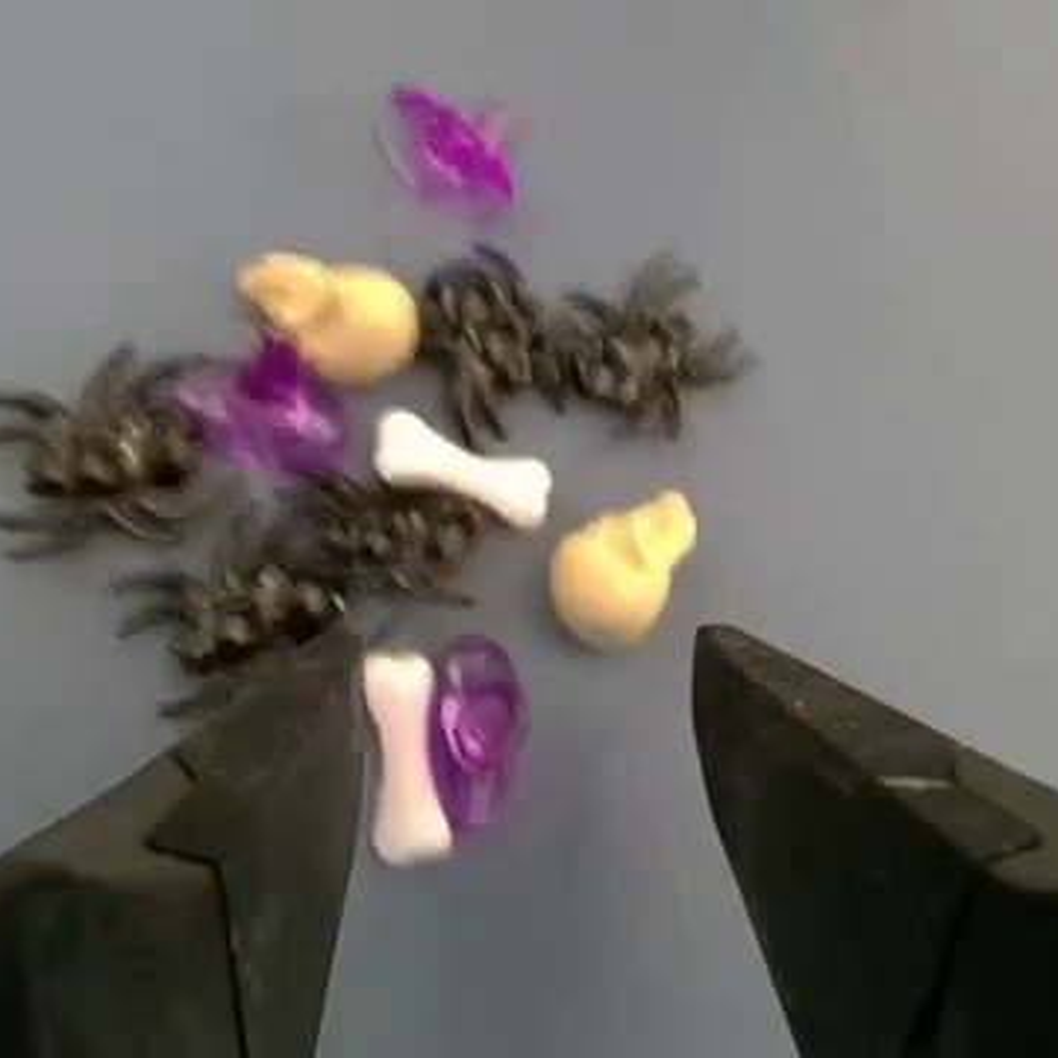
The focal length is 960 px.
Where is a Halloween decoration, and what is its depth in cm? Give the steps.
Position in the image: (618, 556)
Endpoints: (557, 610), (694, 542)
Span in pixels = √((694 − 557)² + (610 − 542)²) = 153 px
True span ≈ 2.1 cm
Distance = focal length × true span ÷ span in pixels = 960 × 2.1 ÷ 153 = 13.2 cm
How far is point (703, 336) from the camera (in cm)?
15.2
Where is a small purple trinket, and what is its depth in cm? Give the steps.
Position in the image: (480, 706)
Endpoints: (471, 831), (487, 638)
Span in pixels = √((487 − 471)² + (831 − 638)²) = 194 px
True span ≈ 2.4 cm
Distance = focal length × true span ÷ span in pixels = 960 × 2.4 ÷ 194 = 11.9 cm
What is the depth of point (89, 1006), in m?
0.042
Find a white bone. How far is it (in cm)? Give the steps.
Position in the image: (421, 459)
Endpoints: (376, 439), (548, 499)
Span in pixels = √((548 − 376)² + (499 − 439)²) = 182 px
True span ≈ 2.5 cm
Distance = focal length × true span ÷ span in pixels = 960 × 2.5 ÷ 182 = 13.2 cm
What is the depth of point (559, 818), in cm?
12.2
